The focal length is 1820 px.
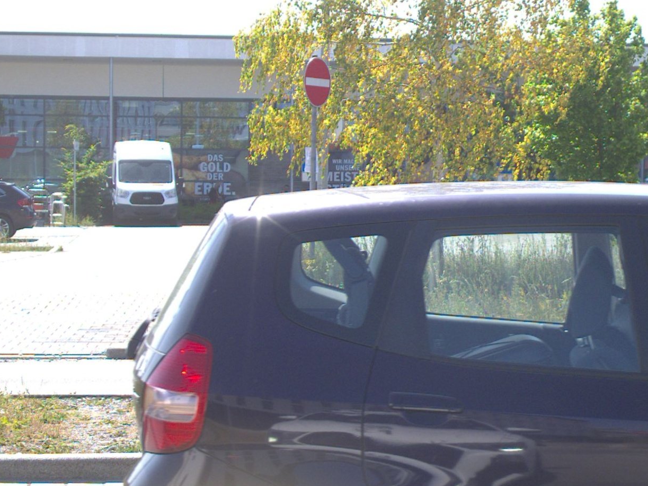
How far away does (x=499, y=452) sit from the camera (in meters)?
5.03

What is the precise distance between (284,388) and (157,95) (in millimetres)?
63870

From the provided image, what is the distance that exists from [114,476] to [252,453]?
15.3 inches

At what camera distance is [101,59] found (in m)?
67.1

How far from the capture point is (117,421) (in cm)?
513

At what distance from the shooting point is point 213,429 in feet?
16.8

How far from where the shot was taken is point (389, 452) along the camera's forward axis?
16.6 feet

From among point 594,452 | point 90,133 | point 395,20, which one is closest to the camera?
point 594,452

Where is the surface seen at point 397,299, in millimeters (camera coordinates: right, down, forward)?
(220, 167, 5441)

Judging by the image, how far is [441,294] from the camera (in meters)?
5.99

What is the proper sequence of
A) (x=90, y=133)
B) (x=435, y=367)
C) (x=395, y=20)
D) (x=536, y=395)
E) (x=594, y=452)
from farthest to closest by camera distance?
(x=90, y=133), (x=395, y=20), (x=536, y=395), (x=435, y=367), (x=594, y=452)

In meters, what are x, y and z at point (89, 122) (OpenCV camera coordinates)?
(-8.80, -4.50, 68.29)

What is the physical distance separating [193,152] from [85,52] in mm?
6795

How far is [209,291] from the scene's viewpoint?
206 inches

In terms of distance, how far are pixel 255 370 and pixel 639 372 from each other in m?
1.35

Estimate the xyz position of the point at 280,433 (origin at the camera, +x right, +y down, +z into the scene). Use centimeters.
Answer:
(-12, 53, 507)

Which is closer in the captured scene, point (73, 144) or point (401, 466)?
point (401, 466)

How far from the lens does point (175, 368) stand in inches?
204

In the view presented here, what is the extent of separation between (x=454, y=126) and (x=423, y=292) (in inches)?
676

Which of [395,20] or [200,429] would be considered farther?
[395,20]

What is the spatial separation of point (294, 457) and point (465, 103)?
18.4 meters

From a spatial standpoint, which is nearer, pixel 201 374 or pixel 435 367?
pixel 201 374

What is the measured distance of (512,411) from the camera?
501 centimetres
